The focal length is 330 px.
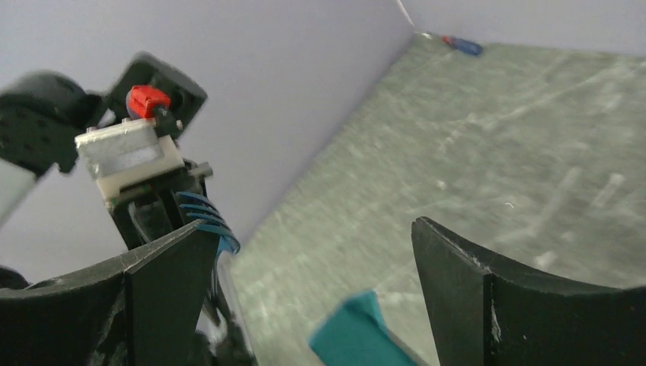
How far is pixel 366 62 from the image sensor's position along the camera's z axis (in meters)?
0.759

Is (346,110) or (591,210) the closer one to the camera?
(591,210)

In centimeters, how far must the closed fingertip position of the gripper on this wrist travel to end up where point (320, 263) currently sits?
46.1

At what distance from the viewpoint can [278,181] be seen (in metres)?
0.776

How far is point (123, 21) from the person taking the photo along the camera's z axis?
1.752 feet

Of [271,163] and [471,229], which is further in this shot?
[271,163]

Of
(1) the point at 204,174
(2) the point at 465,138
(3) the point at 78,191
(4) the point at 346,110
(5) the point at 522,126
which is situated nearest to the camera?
(1) the point at 204,174

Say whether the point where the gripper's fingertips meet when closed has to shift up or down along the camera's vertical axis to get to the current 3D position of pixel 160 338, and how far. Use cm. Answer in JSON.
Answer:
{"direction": "down", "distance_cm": 2.7}

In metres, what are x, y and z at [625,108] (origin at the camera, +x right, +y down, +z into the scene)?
(0.350, -0.086, 0.386)

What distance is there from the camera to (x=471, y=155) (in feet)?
1.629

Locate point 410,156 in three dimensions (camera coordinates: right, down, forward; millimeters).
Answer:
(143, -43, 576)

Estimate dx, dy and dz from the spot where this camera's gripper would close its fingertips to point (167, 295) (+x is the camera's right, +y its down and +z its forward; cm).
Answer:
(-4.4, 1.6, -4.9)

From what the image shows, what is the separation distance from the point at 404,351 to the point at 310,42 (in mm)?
585

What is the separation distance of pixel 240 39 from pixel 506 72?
473 millimetres

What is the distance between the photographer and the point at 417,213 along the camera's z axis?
508mm

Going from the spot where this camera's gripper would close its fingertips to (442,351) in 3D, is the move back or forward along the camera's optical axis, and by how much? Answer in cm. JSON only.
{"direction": "back", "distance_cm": 3.8}

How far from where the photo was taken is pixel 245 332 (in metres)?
0.628

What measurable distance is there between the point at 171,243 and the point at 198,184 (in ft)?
0.541

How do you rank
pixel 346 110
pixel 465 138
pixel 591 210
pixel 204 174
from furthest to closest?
1. pixel 346 110
2. pixel 465 138
3. pixel 591 210
4. pixel 204 174

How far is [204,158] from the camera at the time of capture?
67.9 centimetres

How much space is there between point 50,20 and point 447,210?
0.657 metres

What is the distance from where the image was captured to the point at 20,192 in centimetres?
27.5

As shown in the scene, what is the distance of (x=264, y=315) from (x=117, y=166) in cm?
49.6

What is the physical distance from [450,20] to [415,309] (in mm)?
539

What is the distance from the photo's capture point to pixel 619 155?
1.202 feet

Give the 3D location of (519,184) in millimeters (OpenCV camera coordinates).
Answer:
(247, 4, 425)

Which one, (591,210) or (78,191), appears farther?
(78,191)
